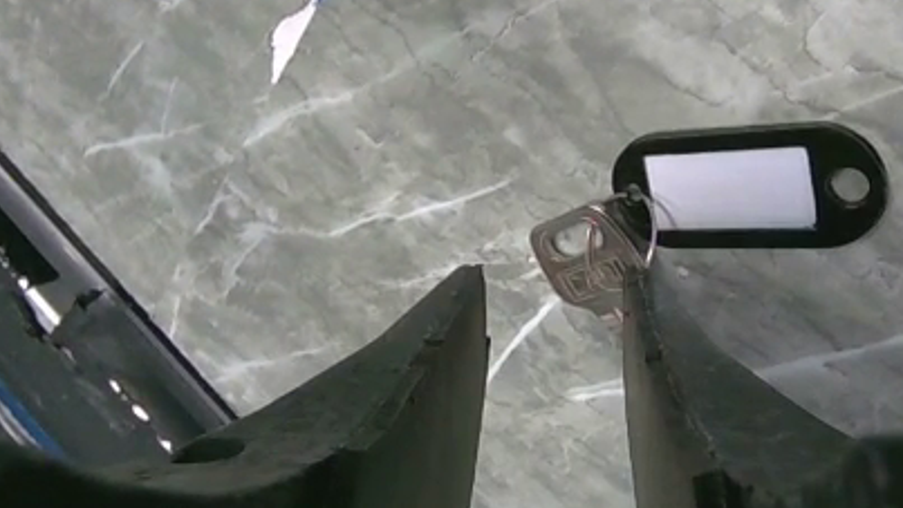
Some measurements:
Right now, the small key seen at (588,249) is 2.6 centimeters from the gripper tips.
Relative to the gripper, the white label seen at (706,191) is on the right.
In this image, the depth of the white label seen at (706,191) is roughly 15.7 centimeters.
